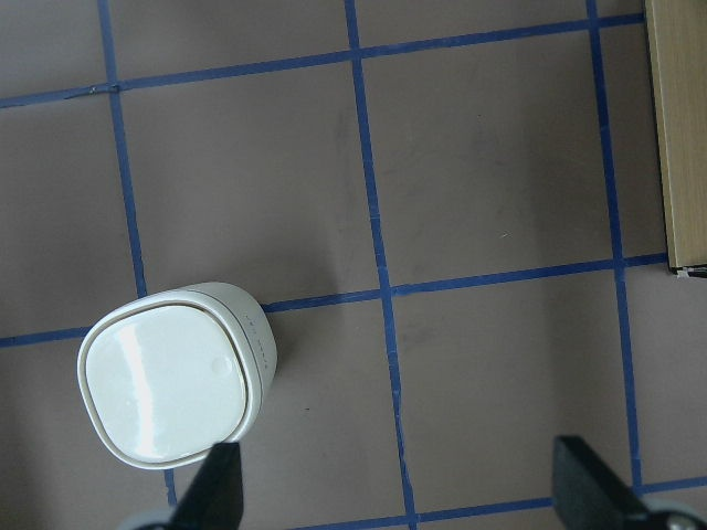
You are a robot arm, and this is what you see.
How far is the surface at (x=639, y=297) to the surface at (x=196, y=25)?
0.514 m
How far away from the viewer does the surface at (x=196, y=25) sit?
0.494 m
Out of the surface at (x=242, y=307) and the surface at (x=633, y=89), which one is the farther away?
The surface at (x=633, y=89)
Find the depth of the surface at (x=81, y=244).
0.508 m
